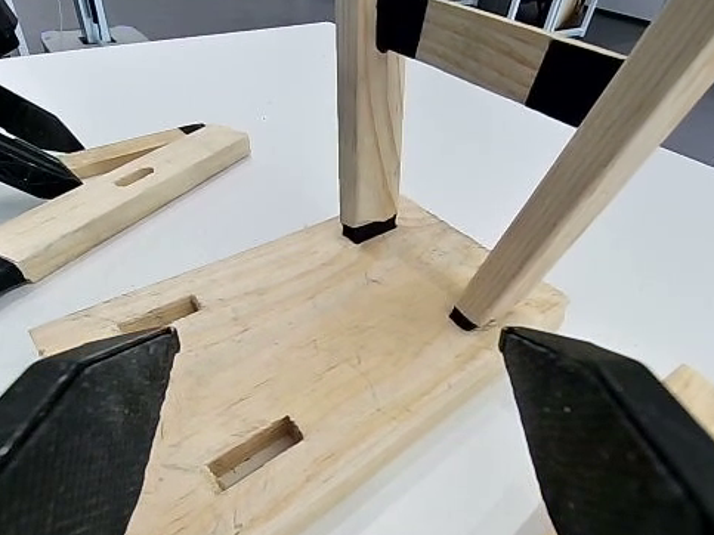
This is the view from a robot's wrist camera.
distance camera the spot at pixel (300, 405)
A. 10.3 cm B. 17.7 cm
B.
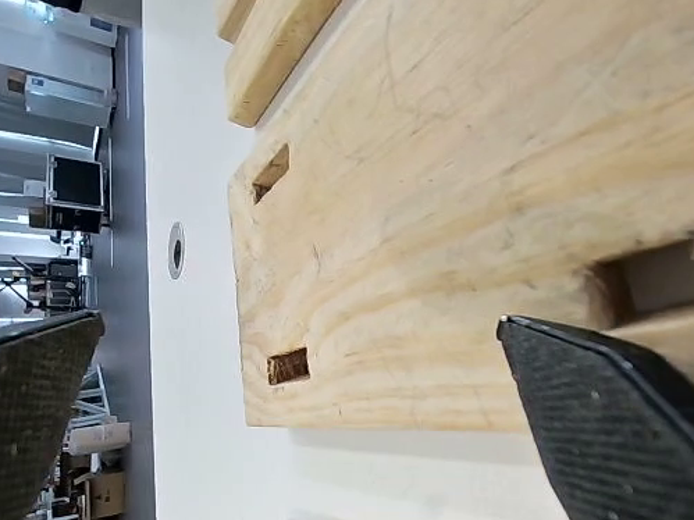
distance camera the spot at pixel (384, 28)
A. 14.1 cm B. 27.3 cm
A.
